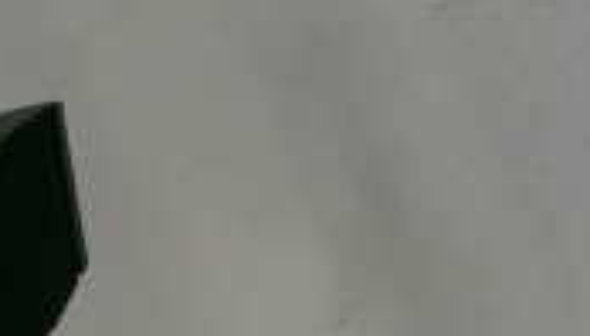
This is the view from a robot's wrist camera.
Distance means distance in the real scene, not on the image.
Can you estimate how far the spot at x=564, y=324 is from the spot at x=459, y=140? No need to be exact.
approx. 7 cm
Guess how far the spot at x=496, y=120 is from the lens. No need to be exact.
approx. 21 cm
Looking at this photo, what's the depth of the spot at x=544, y=256? No need to be exact.
approx. 22 cm
Checking: how far is the spot at x=201, y=49 from my camera right now? No need to be exact.
approx. 21 cm
how far apart the spot at x=201, y=49 and the spot at x=544, y=256
No need to be exact.
approx. 12 cm
Guess how far the spot at x=513, y=130 is from the lens. No need to be exact.
approx. 22 cm
What's the as-the-crow-flies distance from the spot at x=547, y=35 to the spot at x=513, y=130? No need to be exact.
approx. 3 cm
